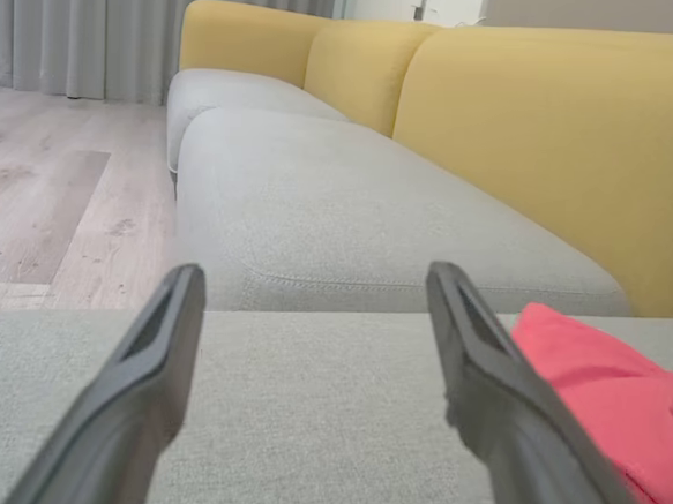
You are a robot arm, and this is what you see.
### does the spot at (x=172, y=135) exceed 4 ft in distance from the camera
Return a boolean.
True

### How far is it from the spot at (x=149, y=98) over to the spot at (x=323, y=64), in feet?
4.7

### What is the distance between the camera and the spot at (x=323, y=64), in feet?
7.8

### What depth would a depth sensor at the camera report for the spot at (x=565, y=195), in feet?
3.1

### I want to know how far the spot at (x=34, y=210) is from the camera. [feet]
4.9

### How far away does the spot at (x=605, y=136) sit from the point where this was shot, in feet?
2.9

